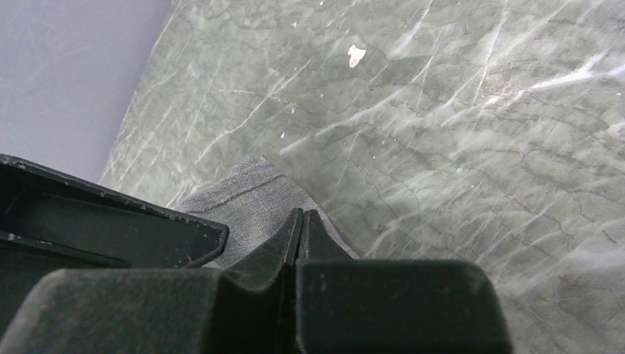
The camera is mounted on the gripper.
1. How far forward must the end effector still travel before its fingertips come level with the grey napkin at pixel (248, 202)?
I'd say 0.02m.
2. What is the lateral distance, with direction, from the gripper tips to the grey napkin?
Probably 0.03m left.
